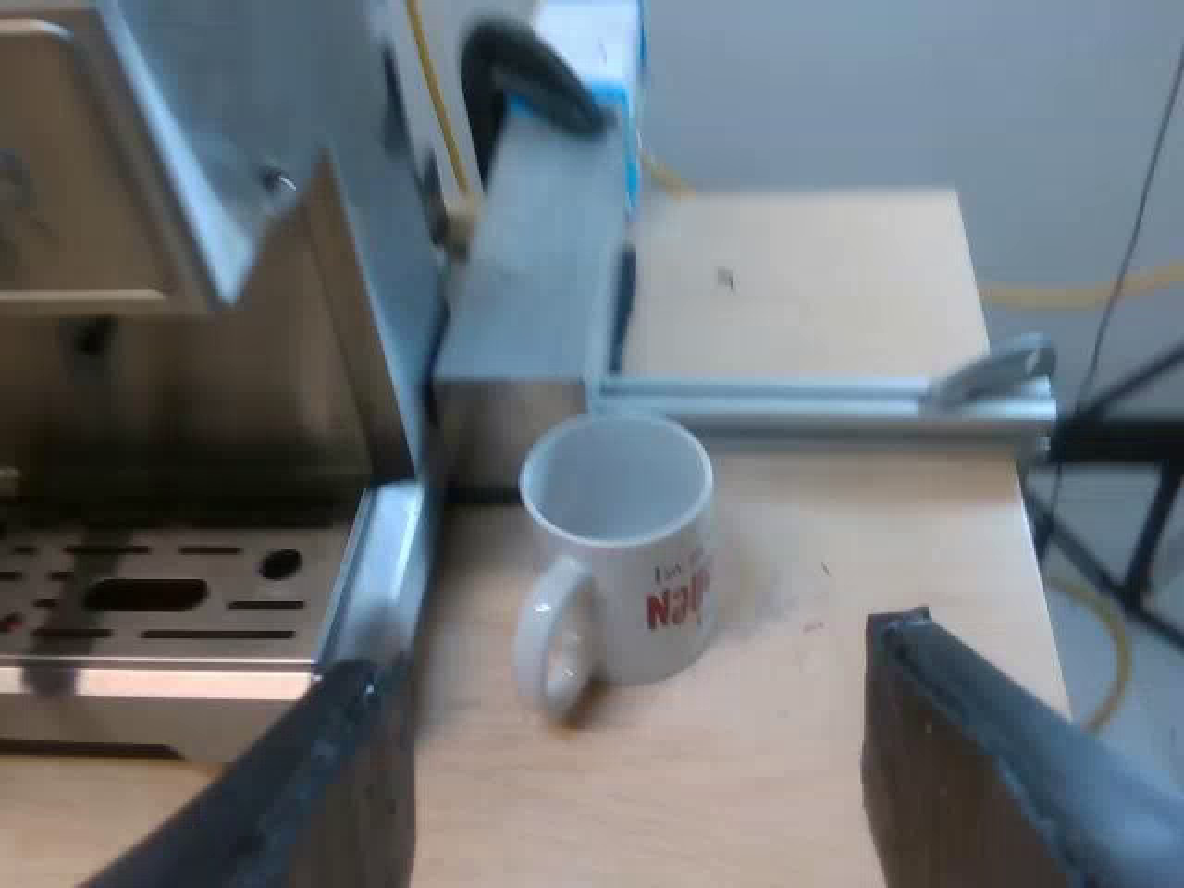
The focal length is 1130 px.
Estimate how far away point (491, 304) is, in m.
0.60
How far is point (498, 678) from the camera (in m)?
0.51
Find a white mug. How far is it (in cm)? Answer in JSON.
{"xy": [618, 489], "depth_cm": 51.5}
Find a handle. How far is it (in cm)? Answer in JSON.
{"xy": [552, 683], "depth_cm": 47.4}
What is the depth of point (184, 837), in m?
0.08
